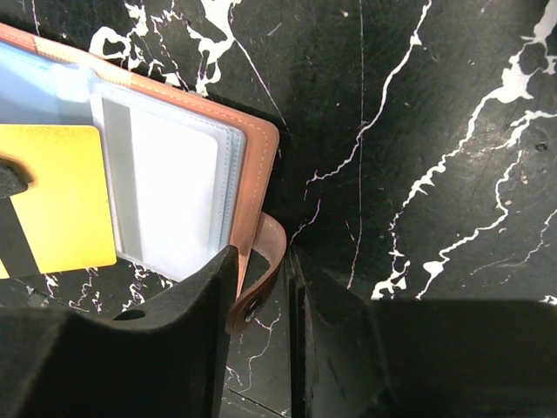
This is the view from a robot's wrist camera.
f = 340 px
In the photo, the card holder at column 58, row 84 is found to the left of the gripper.
